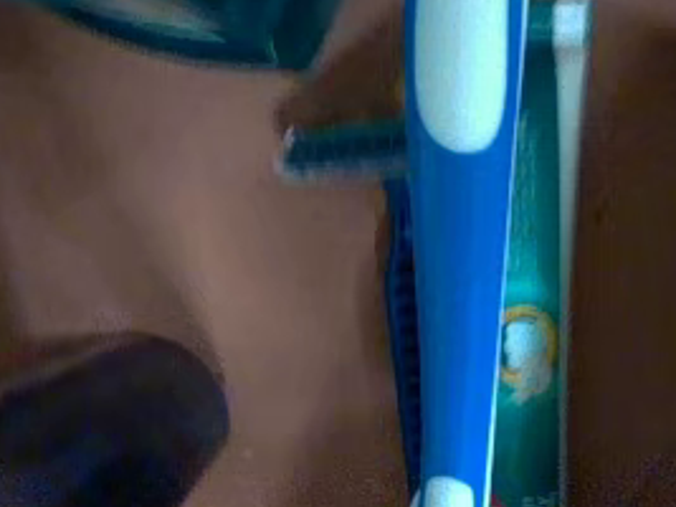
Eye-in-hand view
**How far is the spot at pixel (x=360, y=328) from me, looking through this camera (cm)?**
Roughly 18.4 centimetres.

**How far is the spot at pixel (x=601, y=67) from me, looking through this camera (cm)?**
Roughly 16.8 centimetres.

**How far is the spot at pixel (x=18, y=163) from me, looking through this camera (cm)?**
Roughly 19.1 centimetres.

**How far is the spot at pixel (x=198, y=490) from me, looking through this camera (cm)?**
Roughly 19.5 centimetres.

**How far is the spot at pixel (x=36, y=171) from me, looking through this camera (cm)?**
Roughly 19.0 centimetres.

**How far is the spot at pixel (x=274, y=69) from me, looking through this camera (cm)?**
Roughly 17.9 centimetres.

